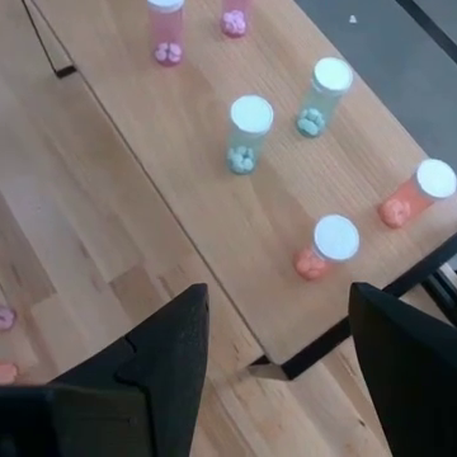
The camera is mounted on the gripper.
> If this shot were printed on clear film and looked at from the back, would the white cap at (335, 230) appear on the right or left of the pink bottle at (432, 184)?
right
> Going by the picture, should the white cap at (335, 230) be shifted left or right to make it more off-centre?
right
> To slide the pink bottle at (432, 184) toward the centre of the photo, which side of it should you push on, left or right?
right
